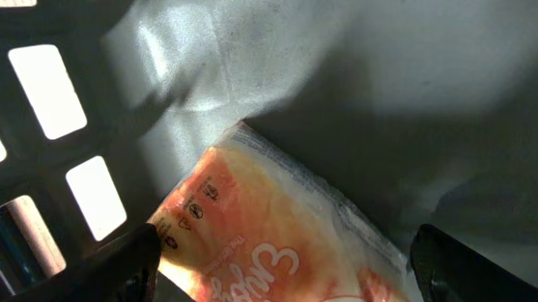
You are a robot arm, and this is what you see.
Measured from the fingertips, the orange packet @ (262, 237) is 12 mm away.
